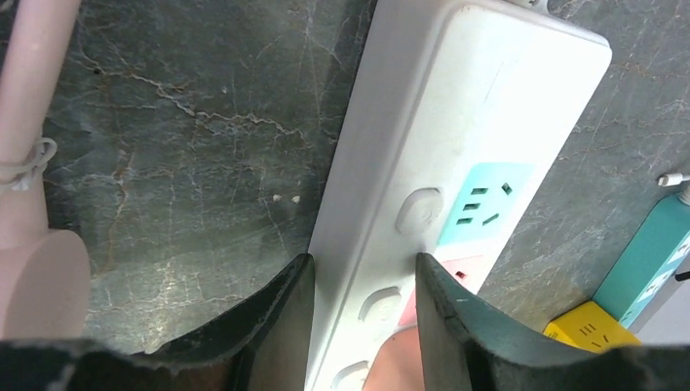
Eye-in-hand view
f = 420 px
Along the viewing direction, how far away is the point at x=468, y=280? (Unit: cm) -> 17.3 cm
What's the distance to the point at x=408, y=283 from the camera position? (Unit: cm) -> 15.1 cm
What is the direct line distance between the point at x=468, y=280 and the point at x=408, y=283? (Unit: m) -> 0.036 m
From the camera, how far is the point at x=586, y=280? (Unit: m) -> 0.350 m
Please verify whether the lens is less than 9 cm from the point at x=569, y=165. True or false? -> False
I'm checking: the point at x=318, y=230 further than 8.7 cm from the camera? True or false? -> True
